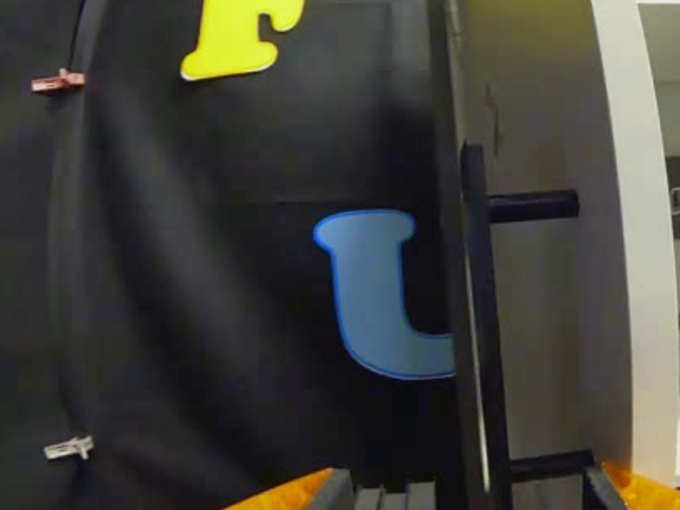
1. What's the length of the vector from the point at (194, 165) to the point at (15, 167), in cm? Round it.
33 cm
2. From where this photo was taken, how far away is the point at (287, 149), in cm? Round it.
91 cm
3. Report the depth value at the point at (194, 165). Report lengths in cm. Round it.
91 cm
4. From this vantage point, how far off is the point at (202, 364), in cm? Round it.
92 cm
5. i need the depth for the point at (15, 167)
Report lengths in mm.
776 mm
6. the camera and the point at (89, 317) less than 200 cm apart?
Yes
